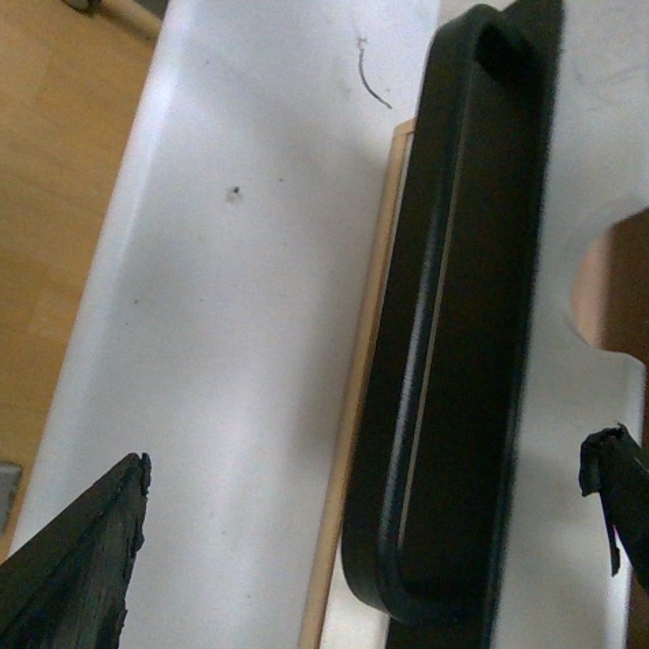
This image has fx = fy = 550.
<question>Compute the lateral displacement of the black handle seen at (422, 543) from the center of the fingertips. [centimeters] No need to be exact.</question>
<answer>2 cm right</answer>
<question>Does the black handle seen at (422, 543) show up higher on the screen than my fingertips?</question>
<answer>no</answer>
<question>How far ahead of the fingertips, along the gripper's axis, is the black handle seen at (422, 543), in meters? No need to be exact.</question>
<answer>0.01 m</answer>
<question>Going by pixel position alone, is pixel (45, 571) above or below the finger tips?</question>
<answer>below</answer>
